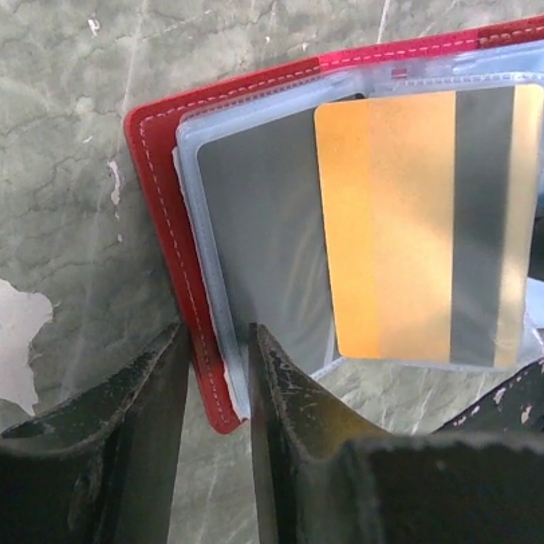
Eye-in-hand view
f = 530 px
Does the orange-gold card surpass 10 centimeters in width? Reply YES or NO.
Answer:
NO
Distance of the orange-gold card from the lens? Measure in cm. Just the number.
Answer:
13.0
